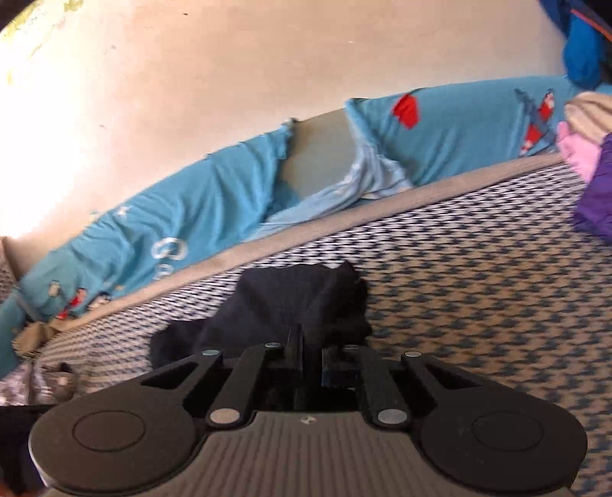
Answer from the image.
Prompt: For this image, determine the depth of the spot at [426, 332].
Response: 0.246 m

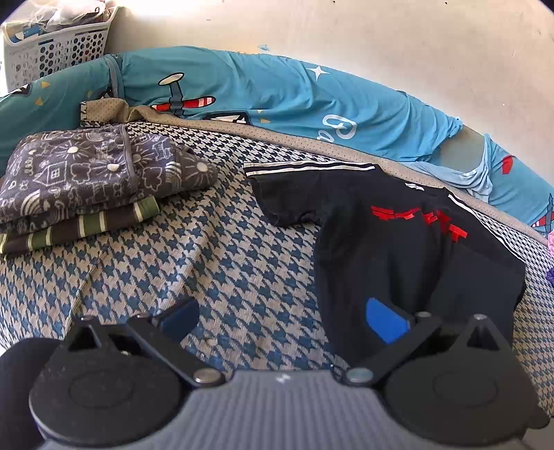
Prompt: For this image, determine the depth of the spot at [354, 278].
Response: 0.283 m

